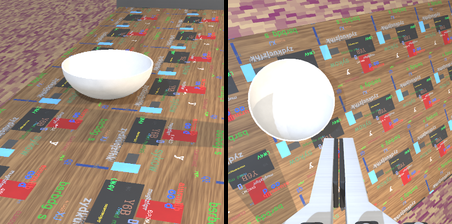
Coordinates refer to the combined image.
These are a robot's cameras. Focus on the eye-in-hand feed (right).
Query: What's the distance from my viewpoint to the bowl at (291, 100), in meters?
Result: It's 0.401 m away.
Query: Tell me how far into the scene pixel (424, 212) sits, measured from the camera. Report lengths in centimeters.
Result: Its depth is about 145.8 cm.
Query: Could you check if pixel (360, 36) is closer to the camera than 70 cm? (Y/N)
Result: Y.
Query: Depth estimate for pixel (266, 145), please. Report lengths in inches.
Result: It's 15.0 in away.
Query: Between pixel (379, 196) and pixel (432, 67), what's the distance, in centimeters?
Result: roughly 54.0 cm
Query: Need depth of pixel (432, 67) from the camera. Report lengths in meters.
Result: It's roughly 0.601 m from the lens.
